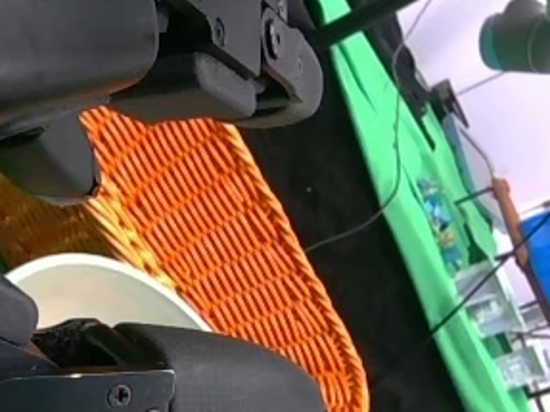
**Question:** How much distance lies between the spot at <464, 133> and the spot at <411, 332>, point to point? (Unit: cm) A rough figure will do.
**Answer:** It's about 83 cm.

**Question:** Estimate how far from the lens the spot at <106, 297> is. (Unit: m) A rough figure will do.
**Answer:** 0.24 m from the camera.

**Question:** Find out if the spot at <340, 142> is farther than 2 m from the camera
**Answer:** No

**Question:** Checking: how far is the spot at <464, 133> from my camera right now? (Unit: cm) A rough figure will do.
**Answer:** Estimated at 174 cm.

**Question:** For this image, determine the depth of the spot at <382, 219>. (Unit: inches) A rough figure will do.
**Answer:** 38 in or so.

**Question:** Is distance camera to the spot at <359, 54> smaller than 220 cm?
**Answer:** Yes

